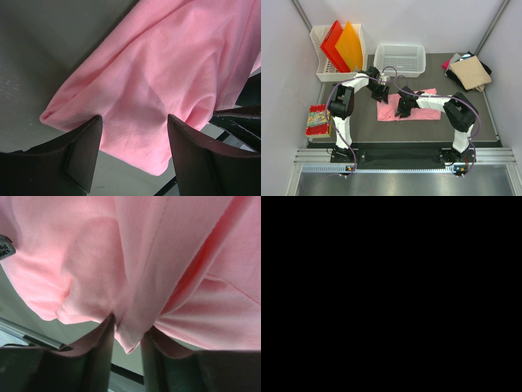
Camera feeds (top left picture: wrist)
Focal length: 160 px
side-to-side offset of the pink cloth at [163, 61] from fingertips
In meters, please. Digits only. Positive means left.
-0.025
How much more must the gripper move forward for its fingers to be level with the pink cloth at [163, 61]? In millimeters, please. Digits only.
32
